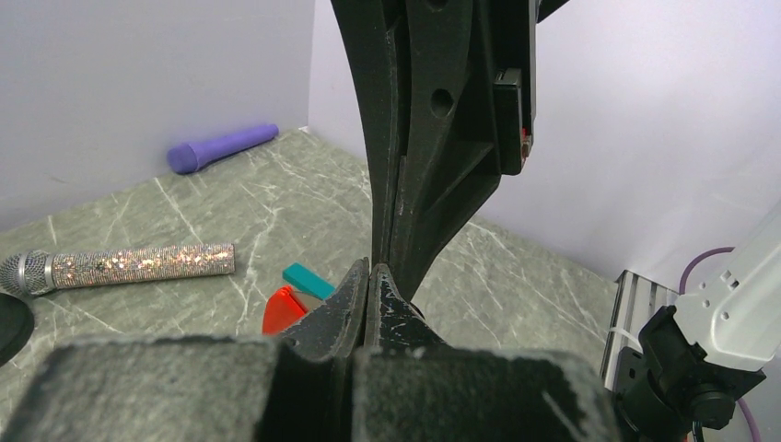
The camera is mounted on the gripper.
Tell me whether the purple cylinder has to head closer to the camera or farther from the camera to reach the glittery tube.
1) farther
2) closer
2
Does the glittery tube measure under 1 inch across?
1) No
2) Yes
1
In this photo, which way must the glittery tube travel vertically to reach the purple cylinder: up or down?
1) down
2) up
2
